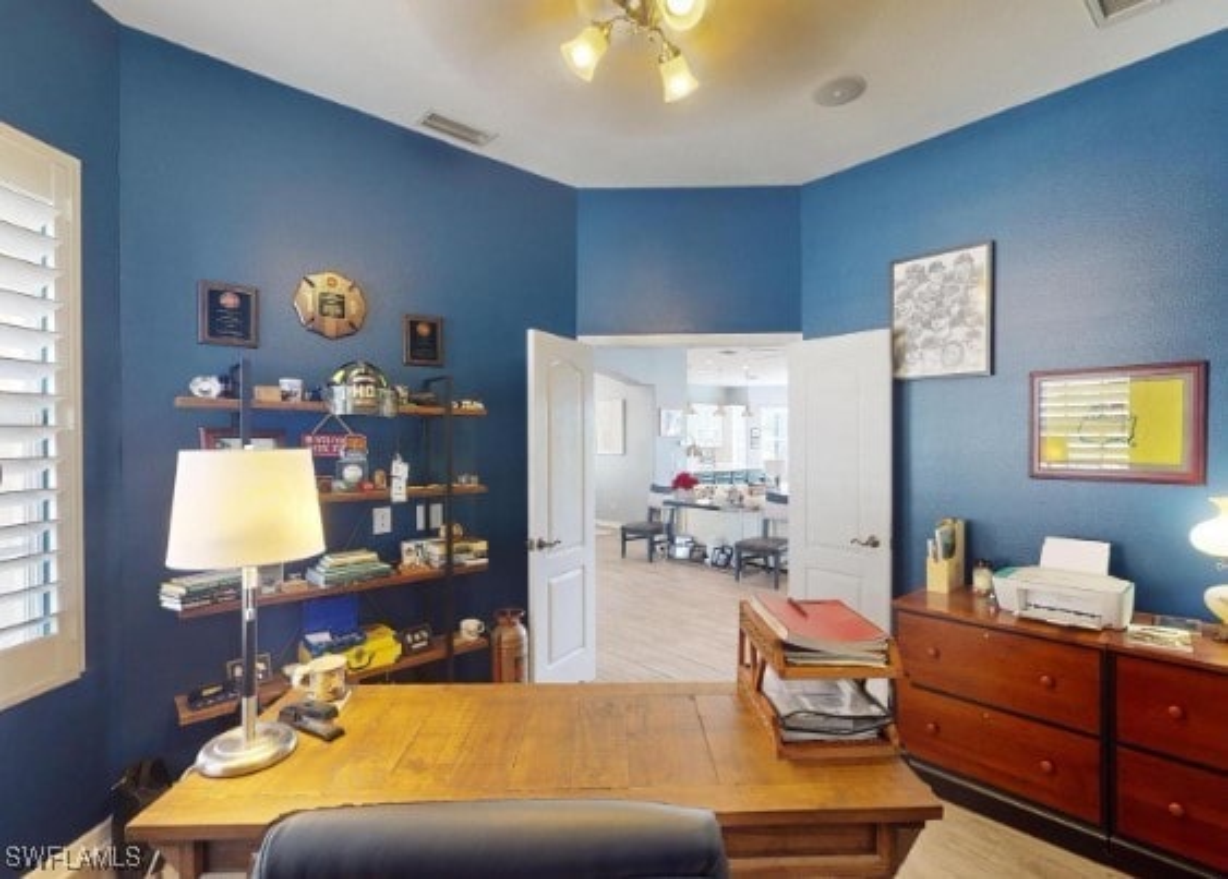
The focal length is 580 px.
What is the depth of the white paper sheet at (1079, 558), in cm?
237.9
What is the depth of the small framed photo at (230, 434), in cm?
227.3
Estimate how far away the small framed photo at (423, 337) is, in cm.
292.8
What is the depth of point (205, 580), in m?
2.107
